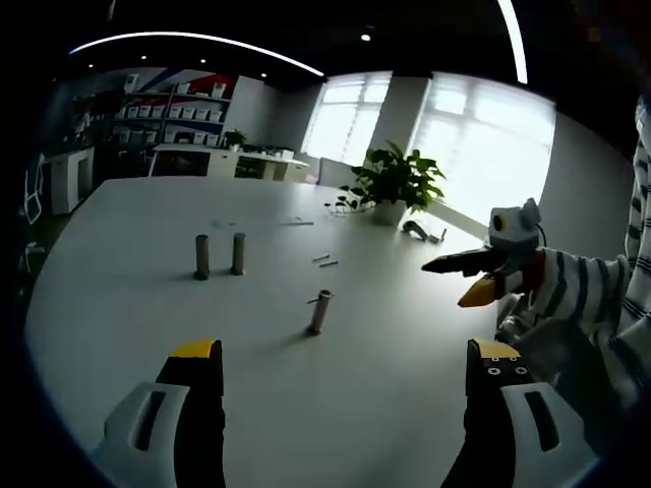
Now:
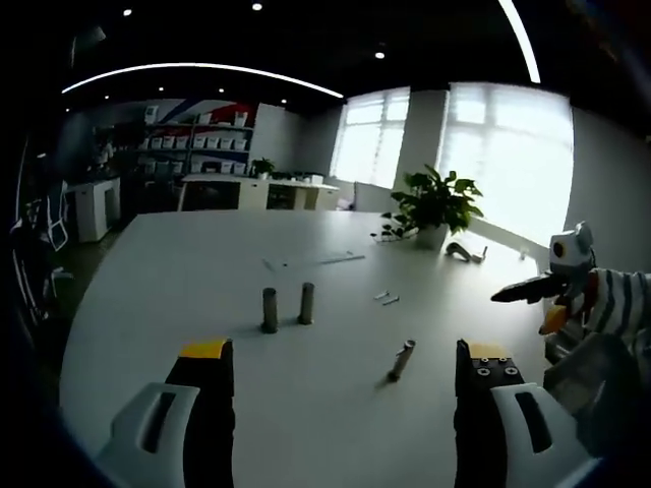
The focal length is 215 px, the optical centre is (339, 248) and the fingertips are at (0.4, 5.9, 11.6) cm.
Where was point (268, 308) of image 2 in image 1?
[200, 255]
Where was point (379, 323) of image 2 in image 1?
[310, 281]
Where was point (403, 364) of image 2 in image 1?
[321, 317]
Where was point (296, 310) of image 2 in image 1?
[229, 260]
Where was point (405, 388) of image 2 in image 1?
[324, 344]
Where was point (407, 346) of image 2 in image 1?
[322, 295]
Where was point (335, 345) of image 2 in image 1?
[260, 295]
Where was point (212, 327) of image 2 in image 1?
[151, 274]
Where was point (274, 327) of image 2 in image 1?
[205, 275]
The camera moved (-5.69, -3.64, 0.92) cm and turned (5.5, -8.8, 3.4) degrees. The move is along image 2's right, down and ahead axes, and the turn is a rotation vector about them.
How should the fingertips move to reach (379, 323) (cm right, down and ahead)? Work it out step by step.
Match in image 1: (310, 281)
Lens distortion: too large to triangulate
Depth ≈ 35.0 cm
Right of the camera ≈ 6.9 cm
Down from the camera ≈ 13.0 cm
From the fingertips = (right, down, depth) − fingertips = (6.9, 13.0, 35.0) − (0.4, 5.9, 11.6) = (6.5, 7.1, 23.4) cm
Between the fingers? no
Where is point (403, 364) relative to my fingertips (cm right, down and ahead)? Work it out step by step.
Match in image 1: (321, 317)
Lens distortion: too large to triangulate
Depth ≈ 22.6 cm
Right of the camera ≈ 7.7 cm
Down from the camera ≈ 14.2 cm
From the fingertips = (right, down, depth) − fingertips = (7.7, 14.2, 22.6) − (0.4, 5.9, 11.6) = (7.3, 8.3, 11.0) cm
Between the fingers? no
